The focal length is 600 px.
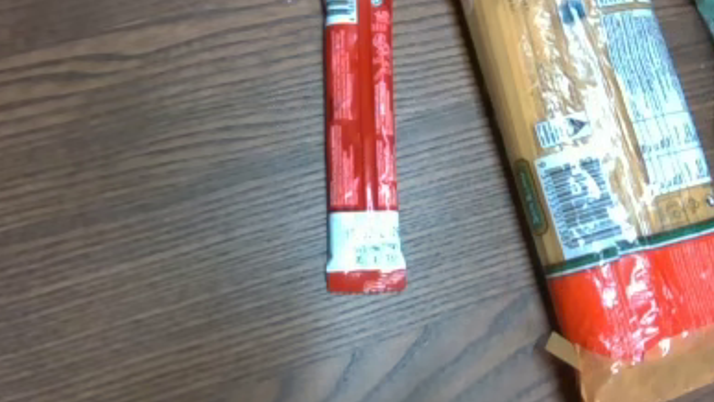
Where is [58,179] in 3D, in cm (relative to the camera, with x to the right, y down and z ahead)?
(-12.2, -0.8, 25.2)

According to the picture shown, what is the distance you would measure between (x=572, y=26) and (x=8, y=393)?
10.71 inches

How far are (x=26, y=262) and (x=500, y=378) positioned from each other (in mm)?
203

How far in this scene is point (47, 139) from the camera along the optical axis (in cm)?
25.5

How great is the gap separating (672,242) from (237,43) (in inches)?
8.04

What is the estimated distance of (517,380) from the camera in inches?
10.06

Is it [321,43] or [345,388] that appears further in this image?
[321,43]

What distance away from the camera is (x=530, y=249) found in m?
0.267

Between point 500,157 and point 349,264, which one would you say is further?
point 500,157

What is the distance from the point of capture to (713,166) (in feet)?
0.933

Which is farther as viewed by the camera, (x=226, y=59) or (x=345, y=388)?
(x=226, y=59)

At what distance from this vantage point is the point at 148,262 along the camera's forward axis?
0.249 meters

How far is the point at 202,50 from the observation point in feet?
0.881

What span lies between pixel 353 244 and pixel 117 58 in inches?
5.04

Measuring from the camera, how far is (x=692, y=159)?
9.79 inches

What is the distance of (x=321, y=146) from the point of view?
10.47 inches

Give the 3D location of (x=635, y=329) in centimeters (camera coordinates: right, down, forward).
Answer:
(11.4, 5.2, 23.5)

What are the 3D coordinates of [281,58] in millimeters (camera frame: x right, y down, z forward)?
(-33, -63, 272)

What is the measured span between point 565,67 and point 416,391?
0.495 ft

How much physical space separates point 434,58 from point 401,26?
0.068 ft

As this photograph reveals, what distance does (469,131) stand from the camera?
0.274 m
